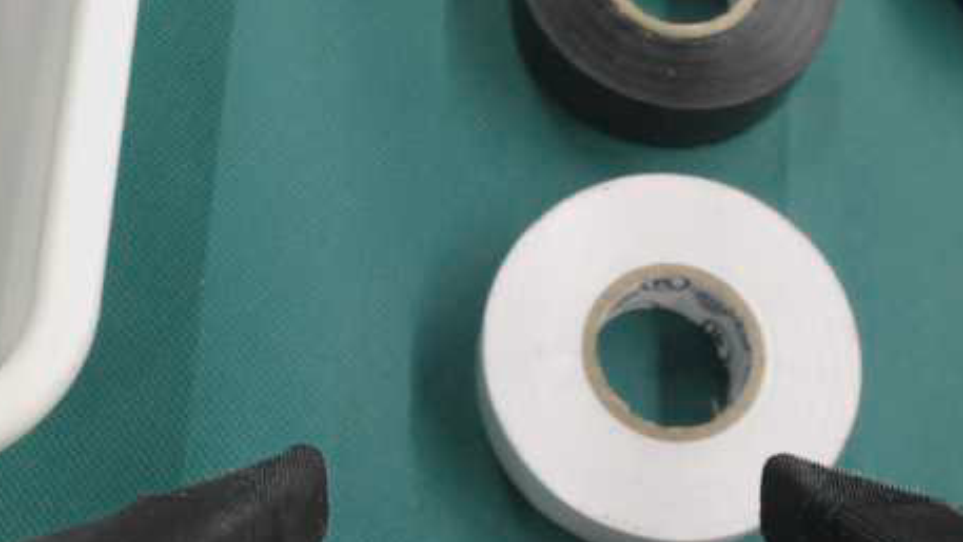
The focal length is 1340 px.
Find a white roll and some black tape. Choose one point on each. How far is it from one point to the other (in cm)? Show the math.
White roll: at (690, 245), depth: about 27.2 cm
Black tape: at (647, 85), depth: about 28.0 cm
Difference in the image plane: about 3.5 cm
Depth difference = 28.0 - 27.2 = 0.8 cm
Straight-line distance = sqrt(difference in the image plane^2 + depth difference^2) = sqrt(3.5^2 + 0.8^2) = 3.6 cm
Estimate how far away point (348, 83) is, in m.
0.290
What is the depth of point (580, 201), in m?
0.271
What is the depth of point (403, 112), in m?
0.290
